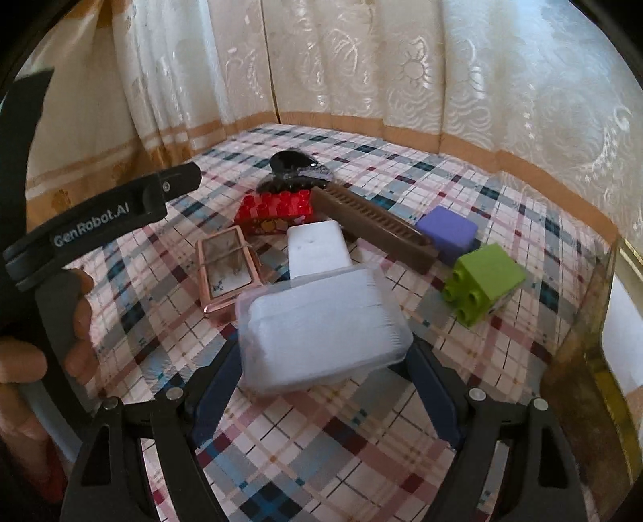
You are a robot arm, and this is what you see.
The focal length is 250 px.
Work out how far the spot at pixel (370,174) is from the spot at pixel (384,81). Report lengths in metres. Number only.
0.158

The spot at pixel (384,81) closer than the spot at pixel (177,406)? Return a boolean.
False

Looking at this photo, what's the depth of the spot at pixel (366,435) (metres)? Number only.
0.099

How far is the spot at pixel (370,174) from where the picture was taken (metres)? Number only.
0.245

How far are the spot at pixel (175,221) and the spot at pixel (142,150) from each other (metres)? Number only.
0.934

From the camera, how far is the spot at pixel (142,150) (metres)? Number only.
0.738

